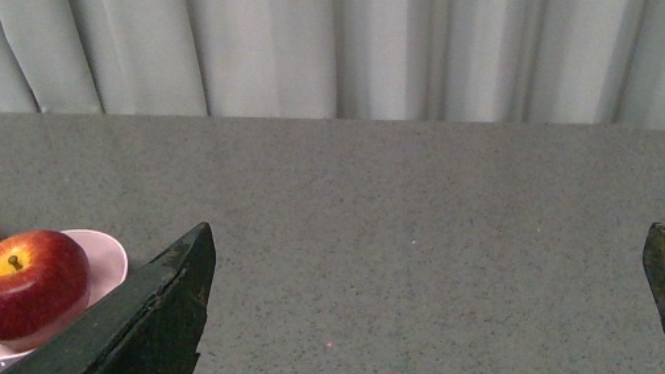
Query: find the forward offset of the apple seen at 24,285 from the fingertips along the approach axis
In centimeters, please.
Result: about 17.7 cm
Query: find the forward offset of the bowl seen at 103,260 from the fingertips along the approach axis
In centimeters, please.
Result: about 24.3 cm
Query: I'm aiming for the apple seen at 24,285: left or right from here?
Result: left
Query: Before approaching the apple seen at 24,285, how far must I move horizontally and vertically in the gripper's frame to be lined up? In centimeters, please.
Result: left: 25.2 cm, down: 21.1 cm
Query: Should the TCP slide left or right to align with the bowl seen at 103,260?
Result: left
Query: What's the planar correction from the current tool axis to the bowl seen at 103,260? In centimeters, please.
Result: left: 23.8 cm, down: 25.3 cm
